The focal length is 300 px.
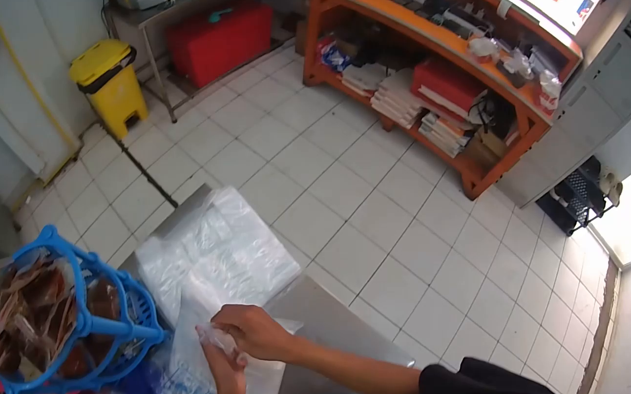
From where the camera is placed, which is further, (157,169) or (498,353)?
(157,169)

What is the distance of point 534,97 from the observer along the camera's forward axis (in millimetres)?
1134

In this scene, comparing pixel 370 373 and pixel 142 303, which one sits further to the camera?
pixel 142 303

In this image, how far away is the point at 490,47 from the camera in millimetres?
1167

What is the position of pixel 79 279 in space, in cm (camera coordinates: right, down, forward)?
(-32.9, 10.4, 30.8)

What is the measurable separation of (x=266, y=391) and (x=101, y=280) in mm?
398

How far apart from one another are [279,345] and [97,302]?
13.61 inches

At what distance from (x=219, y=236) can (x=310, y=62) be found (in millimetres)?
1646

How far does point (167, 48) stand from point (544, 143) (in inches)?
105.61

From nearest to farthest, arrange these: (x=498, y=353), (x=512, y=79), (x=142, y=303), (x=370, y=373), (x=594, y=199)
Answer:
(x=370, y=373)
(x=142, y=303)
(x=512, y=79)
(x=498, y=353)
(x=594, y=199)

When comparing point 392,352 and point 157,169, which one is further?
point 157,169

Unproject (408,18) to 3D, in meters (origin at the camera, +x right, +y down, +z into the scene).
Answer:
(0.487, -0.970, 1.343)

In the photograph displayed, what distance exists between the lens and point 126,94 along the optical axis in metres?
1.675

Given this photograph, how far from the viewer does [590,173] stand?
1460 millimetres

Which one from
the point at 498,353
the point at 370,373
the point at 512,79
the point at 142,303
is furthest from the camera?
the point at 498,353

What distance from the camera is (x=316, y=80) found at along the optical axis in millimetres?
2001

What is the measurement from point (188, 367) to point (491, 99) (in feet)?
6.335

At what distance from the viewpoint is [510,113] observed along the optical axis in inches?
59.69

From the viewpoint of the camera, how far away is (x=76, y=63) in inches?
54.21

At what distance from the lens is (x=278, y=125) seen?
201.3 cm

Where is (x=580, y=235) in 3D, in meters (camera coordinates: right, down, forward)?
(2.333, 0.276, 1.849)

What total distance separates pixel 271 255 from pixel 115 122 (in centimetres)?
188.1

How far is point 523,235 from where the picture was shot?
175.9cm
